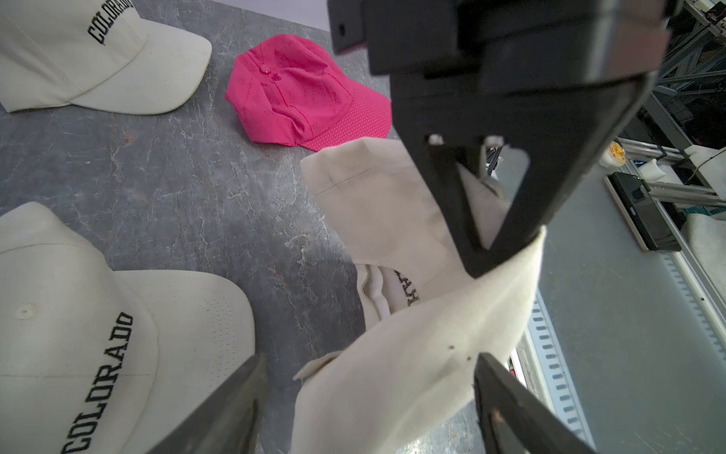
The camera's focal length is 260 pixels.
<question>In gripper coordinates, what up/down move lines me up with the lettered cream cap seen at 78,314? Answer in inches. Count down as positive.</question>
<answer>1.3</answer>
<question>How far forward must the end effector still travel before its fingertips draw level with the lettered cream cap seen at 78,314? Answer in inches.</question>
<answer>2.3</answer>
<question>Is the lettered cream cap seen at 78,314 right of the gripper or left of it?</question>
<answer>left</answer>
